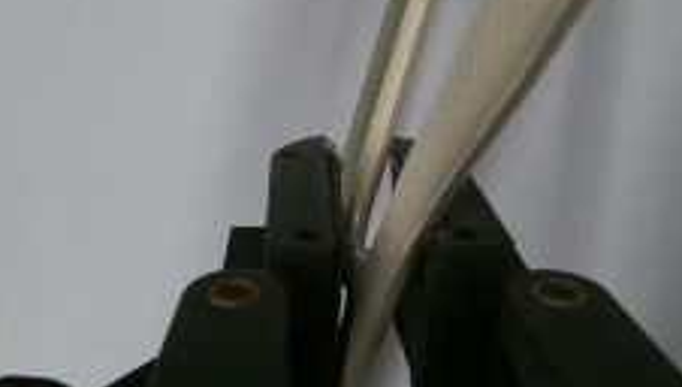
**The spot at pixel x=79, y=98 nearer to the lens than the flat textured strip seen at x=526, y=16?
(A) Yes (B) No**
(B) No

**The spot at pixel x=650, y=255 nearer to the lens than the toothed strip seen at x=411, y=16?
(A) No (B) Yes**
(A) No

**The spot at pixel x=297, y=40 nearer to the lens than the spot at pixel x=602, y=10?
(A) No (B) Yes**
(A) No

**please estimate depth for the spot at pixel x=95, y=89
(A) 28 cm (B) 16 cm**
(A) 28 cm

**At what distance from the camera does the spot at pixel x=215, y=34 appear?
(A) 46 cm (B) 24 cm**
(B) 24 cm

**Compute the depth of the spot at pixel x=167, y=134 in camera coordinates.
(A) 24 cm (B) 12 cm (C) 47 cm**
(A) 24 cm

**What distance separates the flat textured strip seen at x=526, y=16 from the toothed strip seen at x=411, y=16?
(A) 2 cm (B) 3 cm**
(B) 3 cm

